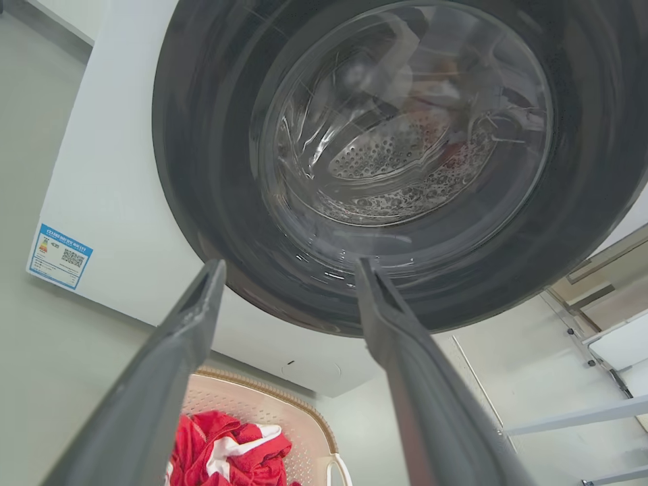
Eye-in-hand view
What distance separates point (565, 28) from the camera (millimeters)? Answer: Roughly 267 mm.
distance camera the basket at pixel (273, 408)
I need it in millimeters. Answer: Roughly 499 mm.
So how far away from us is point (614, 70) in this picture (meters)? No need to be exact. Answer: Roughly 0.28 m.
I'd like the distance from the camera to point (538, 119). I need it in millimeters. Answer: Roughly 334 mm.
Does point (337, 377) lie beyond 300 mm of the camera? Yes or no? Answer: Yes.
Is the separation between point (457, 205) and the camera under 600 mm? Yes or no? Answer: Yes.
